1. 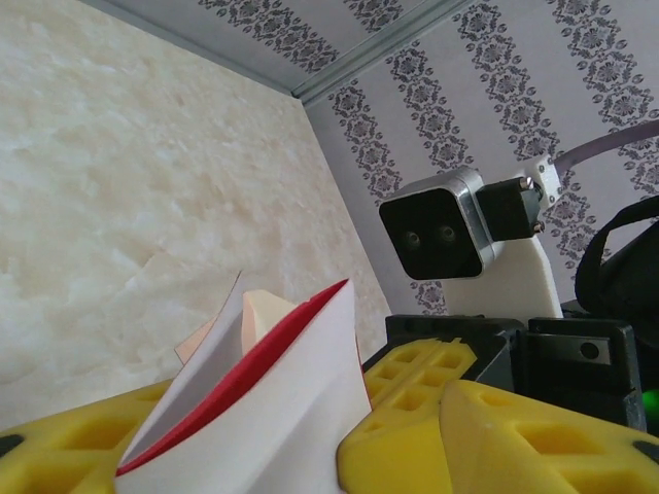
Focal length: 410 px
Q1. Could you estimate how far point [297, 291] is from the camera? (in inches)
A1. The depth is 19.9 in.

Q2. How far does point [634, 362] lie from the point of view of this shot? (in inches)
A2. 5.6 in or so.

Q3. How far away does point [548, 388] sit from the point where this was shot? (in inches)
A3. Approximately 6.2 in.

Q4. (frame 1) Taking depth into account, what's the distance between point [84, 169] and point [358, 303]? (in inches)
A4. ~17.4 in

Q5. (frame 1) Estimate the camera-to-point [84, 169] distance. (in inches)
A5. 12.2 in.

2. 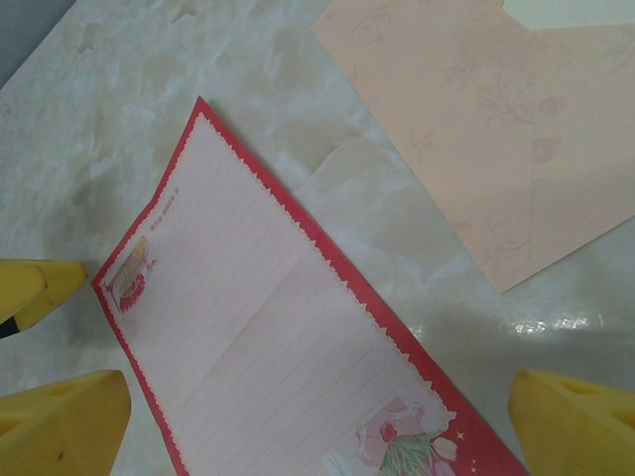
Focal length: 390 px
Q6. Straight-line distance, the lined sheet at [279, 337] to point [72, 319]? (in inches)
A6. 9.3 in

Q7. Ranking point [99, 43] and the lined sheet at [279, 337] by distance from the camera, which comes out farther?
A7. Point [99, 43] is farther.

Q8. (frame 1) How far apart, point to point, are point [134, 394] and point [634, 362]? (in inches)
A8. 6.4 in or so.

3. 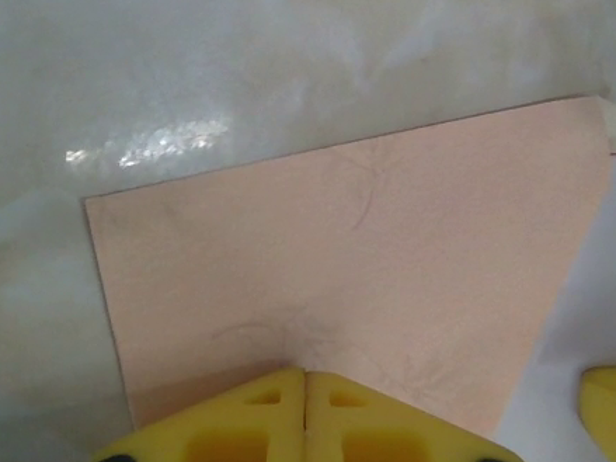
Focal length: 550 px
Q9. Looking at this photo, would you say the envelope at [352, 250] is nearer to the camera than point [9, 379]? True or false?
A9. False

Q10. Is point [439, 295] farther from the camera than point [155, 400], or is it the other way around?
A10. Point [439, 295] is the farther one.

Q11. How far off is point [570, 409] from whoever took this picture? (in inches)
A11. Maybe 5.2 in.

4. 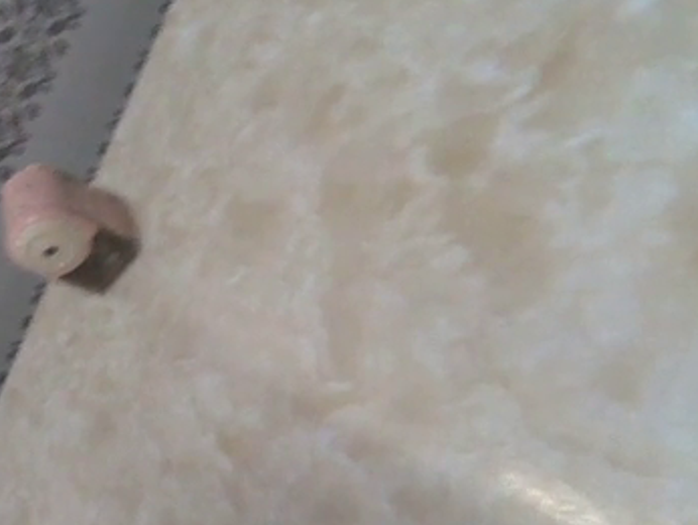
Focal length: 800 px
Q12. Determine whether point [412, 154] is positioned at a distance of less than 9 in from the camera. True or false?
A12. False

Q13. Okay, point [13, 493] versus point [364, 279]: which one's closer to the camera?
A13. Point [364, 279] is in front.

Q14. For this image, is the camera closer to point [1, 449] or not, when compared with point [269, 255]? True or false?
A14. False

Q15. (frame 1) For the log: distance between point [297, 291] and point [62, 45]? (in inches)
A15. It comes to 13.3 in.

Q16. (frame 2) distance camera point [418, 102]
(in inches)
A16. Maybe 6.5 in.

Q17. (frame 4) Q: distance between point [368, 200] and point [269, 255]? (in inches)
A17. Approximately 2.9 in.

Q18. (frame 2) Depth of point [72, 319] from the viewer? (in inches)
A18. Depth: 13.1 in.

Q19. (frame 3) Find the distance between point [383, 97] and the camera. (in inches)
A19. 3.8 in.

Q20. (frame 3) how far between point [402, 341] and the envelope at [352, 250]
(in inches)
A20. Estimated: 0.8 in.

